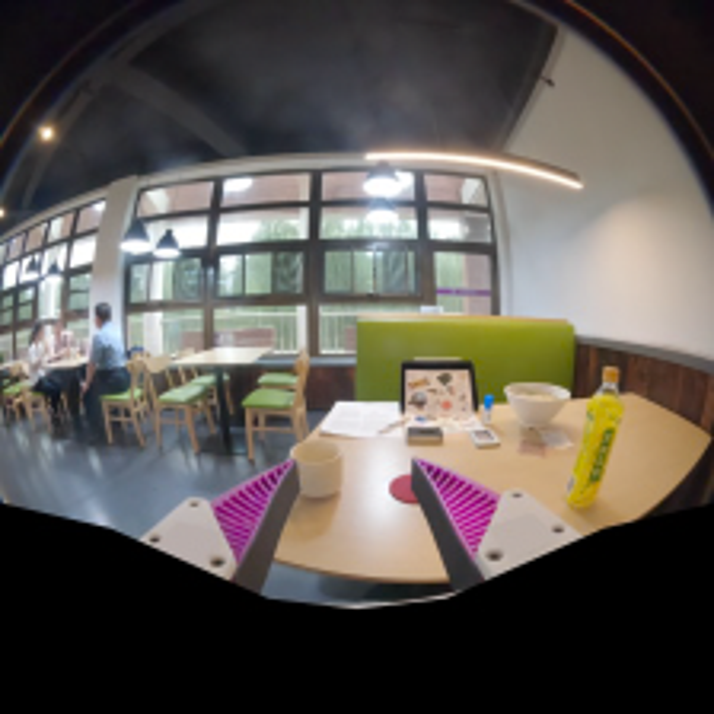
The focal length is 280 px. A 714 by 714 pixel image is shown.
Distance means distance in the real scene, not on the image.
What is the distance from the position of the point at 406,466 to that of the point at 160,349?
3746mm

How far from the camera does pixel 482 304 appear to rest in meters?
3.280

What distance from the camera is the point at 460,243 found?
3166 millimetres

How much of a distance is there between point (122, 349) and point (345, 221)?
11.387 ft

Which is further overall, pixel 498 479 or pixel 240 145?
pixel 240 145

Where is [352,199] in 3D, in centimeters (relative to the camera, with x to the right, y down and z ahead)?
(-8.3, -197.9, 313.7)

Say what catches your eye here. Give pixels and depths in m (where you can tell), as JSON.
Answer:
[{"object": "worktop", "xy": [368, 527], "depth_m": 0.343}, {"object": "white cup", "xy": [317, 466], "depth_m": 0.399}, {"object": "yellow-green bottle", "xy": [597, 441]}, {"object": "green sofa", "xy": [463, 352]}]

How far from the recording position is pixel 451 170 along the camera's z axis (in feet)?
9.572

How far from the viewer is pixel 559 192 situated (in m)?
1.497

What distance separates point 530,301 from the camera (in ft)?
8.040

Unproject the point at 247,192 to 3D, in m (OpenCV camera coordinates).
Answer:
(-1.472, -2.141, 2.992)

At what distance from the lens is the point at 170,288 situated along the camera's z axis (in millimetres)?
2992

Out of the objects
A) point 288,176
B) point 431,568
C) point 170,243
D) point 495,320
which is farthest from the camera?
point 288,176

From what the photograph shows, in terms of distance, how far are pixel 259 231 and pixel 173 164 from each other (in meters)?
1.679

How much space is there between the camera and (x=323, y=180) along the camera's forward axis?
308.8 centimetres

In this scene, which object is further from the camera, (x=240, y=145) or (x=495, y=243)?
(x=495, y=243)

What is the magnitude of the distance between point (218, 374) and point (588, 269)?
3.001 meters

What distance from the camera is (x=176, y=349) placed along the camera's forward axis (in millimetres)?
3115
